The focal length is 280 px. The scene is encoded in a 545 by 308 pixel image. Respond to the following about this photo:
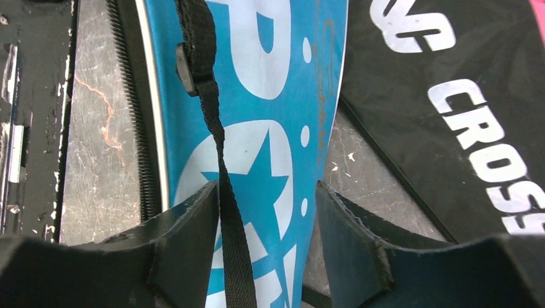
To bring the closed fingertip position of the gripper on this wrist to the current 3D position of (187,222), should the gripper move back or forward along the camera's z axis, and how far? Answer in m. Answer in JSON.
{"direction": "back", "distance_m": 0.059}

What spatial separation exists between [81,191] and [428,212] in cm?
42.1

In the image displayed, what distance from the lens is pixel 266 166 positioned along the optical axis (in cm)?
17.7

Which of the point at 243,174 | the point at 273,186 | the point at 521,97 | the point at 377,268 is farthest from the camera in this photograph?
the point at 521,97

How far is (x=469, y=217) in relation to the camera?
32.3cm

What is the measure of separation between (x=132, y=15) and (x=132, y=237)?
0.081m

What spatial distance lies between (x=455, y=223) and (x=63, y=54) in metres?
0.519

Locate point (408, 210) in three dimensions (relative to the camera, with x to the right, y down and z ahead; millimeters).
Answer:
(169, 68, 341)

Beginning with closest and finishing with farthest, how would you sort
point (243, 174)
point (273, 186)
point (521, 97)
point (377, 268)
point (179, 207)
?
point (377, 268) < point (179, 207) < point (243, 174) < point (273, 186) < point (521, 97)

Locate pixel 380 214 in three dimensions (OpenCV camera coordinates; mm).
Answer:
(135, 73, 340)

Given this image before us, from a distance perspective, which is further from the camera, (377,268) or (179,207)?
(179,207)

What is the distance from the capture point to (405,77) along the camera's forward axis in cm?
31.5

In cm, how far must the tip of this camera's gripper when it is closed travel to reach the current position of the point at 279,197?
4.6

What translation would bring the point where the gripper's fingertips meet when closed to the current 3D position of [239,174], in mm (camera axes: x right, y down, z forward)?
(-16, -6, 7)

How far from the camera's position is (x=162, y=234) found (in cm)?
7.8

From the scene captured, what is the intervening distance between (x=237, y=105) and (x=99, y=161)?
10.62 inches

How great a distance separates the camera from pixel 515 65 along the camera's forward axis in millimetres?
300

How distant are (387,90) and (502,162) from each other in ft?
0.484

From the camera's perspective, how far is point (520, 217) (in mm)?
311

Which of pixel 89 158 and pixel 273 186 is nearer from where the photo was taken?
pixel 273 186

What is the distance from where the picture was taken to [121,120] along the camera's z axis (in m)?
0.340

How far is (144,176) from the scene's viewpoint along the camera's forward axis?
0.124m

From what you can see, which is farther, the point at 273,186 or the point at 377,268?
the point at 273,186

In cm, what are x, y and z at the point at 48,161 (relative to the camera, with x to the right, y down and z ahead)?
(-27.2, 0.8, 33.6)

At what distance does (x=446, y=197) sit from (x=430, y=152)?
0.191ft

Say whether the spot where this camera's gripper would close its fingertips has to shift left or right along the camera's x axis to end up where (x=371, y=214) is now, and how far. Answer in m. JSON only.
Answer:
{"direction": "right", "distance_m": 0.037}

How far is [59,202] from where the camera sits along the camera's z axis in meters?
0.335
